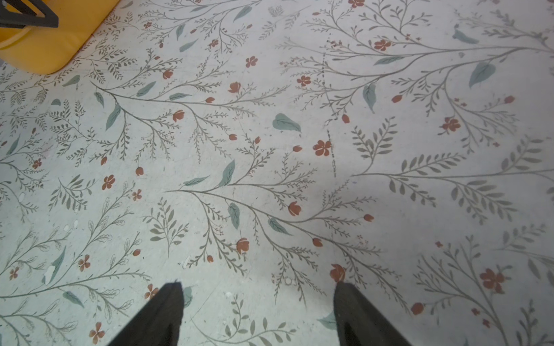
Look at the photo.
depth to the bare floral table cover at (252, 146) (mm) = 231
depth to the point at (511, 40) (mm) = 233
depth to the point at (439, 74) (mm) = 231
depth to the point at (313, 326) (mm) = 167
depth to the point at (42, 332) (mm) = 191
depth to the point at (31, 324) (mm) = 195
